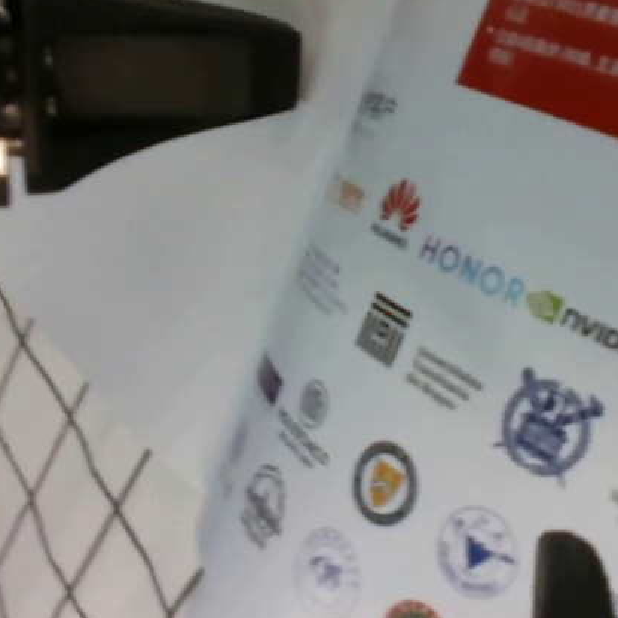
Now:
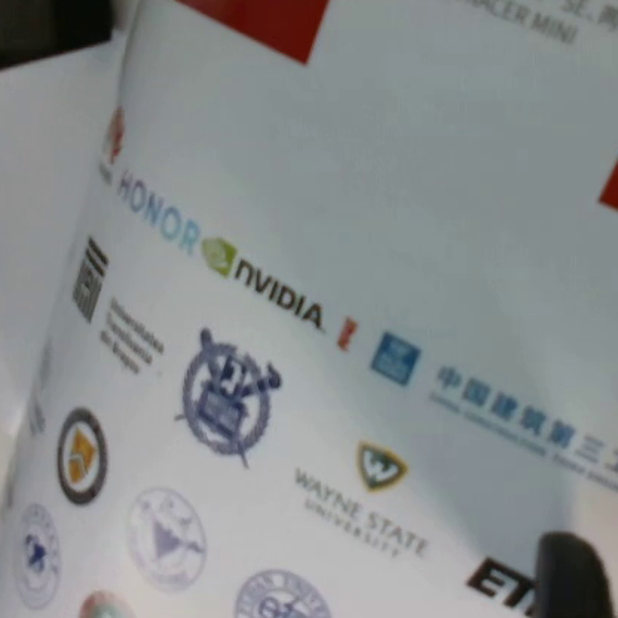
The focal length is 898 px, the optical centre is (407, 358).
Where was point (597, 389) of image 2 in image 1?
out of view
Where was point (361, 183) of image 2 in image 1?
out of view
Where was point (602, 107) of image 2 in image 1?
out of view
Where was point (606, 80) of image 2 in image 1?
out of view
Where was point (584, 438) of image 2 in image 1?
out of view
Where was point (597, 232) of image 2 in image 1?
out of view
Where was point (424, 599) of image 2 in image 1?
out of view
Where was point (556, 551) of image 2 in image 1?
on the gripper
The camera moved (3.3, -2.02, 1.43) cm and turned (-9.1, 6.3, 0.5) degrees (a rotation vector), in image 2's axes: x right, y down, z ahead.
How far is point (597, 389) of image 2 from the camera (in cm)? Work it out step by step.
Match in image 1: out of view, so can't triangulate
Estimated depth ≈ 11.9 cm
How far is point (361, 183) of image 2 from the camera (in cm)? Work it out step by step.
Match in image 1: out of view, so can't triangulate
Estimated depth ≈ 12.4 cm
